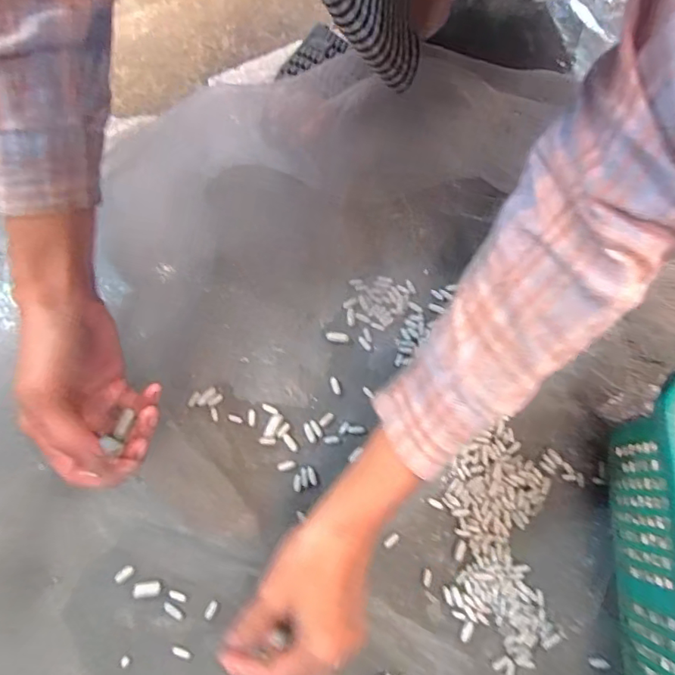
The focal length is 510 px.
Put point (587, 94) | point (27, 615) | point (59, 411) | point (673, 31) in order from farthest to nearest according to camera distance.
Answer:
point (27, 615) → point (59, 411) → point (587, 94) → point (673, 31)

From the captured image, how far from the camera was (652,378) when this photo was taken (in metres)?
0.407

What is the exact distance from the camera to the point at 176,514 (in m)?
0.390

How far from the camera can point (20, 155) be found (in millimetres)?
283

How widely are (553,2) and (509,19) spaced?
7.2 centimetres

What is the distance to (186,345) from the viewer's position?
1.346ft

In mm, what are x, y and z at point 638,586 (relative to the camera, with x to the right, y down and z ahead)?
(204, 169, 348)

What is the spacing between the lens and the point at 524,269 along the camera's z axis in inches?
9.92

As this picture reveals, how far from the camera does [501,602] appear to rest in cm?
37.6

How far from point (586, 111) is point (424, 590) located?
33.1 centimetres

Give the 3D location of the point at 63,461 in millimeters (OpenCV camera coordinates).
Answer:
(-167, 75, 313)

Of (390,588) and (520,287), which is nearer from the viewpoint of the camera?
(520,287)

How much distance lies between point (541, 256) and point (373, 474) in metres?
0.148

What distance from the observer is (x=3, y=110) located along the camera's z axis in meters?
0.276

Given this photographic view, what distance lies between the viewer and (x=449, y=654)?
36.8 centimetres

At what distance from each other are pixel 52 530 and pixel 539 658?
0.364 m

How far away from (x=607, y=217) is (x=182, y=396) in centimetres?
32.1

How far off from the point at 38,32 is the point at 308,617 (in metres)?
0.349

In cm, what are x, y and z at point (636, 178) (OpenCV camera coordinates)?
(12.1, -6.4, 20.7)

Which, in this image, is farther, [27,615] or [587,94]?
[27,615]

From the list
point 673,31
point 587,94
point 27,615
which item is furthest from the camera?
point 27,615

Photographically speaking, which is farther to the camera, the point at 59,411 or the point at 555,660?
the point at 555,660

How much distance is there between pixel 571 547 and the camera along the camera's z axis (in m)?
0.388
